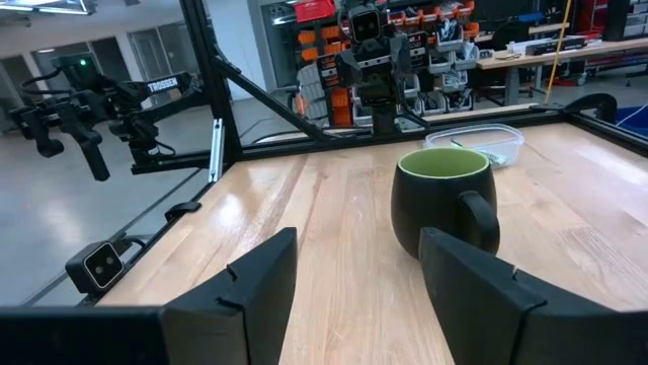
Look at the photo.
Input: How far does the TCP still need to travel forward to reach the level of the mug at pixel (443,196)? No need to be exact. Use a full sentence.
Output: The forward distance from the fingertips along the gripper's axis to the mug at pixel (443,196) is 0.17 metres.
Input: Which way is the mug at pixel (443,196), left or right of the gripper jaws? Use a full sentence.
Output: To grasp the mug at pixel (443,196), the jaws have to slide right.
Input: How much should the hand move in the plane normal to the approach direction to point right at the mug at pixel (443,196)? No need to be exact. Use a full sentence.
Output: The in-plane displacement from the gripper axis to the mug at pixel (443,196) amounts to 0.09 metres right and 0.05 metres down.
